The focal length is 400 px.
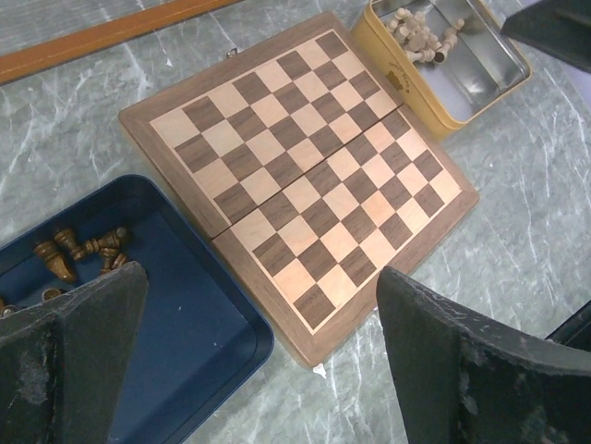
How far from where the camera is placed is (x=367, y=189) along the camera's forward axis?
16.66 inches

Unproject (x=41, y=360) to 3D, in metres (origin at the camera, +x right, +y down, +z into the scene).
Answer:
(-0.054, 0.029, 0.081)

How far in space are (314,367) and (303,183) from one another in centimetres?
17.6

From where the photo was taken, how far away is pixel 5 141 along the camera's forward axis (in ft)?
1.093

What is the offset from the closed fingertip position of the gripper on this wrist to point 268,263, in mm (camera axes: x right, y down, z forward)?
(-11, 19, 212)

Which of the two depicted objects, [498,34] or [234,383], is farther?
[498,34]

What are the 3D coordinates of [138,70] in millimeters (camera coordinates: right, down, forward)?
(-159, -153, 397)

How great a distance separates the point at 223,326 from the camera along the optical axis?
35.0cm

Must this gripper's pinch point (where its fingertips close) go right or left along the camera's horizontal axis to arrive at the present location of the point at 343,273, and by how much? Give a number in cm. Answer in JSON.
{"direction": "right", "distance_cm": 5.9}

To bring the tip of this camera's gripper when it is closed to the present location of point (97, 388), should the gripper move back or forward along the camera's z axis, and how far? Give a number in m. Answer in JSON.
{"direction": "back", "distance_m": 0.041}

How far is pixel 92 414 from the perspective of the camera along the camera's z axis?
10.5 centimetres

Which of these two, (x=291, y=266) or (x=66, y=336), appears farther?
(x=291, y=266)

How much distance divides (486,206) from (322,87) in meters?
0.256

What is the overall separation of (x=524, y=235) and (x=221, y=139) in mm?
403

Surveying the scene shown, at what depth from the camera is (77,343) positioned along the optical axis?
9.6 centimetres

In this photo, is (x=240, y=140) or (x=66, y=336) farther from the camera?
(x=240, y=140)

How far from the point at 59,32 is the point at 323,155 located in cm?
28.8

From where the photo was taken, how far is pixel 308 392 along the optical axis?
14.42 inches

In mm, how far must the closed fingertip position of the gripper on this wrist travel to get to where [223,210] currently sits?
219

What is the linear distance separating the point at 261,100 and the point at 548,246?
0.413 meters

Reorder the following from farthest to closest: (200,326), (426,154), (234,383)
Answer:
(426,154) → (200,326) → (234,383)

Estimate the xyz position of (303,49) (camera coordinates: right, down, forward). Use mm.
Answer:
(8, -193, 448)

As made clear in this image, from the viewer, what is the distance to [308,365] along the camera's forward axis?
1.153 ft

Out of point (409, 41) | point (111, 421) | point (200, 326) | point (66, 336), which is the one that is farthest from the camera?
point (409, 41)

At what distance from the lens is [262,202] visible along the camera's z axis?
37.6 cm

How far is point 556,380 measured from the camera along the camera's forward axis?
56 mm

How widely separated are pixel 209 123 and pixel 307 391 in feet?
0.878
